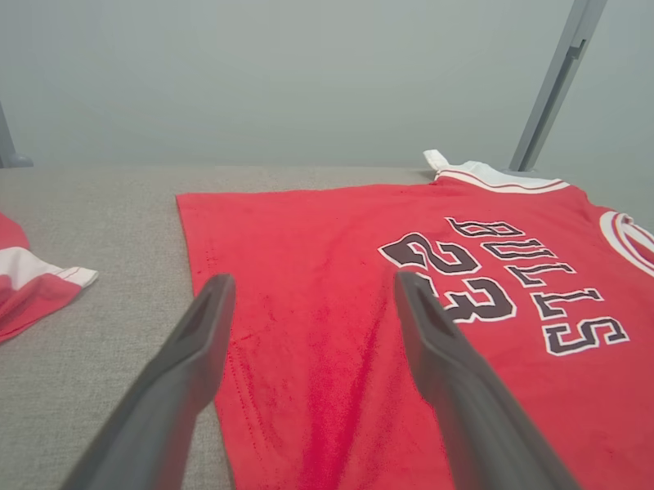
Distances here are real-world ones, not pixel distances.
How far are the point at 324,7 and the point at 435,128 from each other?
303mm

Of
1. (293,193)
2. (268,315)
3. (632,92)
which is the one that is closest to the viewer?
(268,315)

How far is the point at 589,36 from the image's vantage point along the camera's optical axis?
720 mm

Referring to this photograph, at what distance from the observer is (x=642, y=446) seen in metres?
0.212

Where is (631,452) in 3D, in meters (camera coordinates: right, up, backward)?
(0.156, -0.107, -0.209)

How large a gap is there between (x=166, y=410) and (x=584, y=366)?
26.0cm

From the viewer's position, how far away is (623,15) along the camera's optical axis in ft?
2.335

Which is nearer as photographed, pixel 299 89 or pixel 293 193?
pixel 293 193

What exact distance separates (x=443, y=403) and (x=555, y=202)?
413 mm

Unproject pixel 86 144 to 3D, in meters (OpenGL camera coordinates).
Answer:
(-0.404, 0.169, -0.657)

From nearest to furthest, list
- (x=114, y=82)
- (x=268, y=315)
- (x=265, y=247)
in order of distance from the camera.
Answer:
(x=268, y=315)
(x=265, y=247)
(x=114, y=82)

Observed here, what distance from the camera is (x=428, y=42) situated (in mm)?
658

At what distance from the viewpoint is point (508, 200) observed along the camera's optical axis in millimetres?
416

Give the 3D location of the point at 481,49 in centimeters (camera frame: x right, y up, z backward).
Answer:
(26.5, 33.8, -68.5)

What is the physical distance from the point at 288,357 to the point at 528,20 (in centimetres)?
73.2

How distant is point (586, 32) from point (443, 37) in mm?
289

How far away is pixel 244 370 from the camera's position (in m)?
0.211

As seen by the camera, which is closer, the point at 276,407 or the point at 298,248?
the point at 276,407

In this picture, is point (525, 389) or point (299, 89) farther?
point (299, 89)

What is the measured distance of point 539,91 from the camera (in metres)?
0.761

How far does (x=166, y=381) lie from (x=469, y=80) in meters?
0.774

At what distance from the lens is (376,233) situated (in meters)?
0.334

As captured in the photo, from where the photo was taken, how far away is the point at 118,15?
0.542m
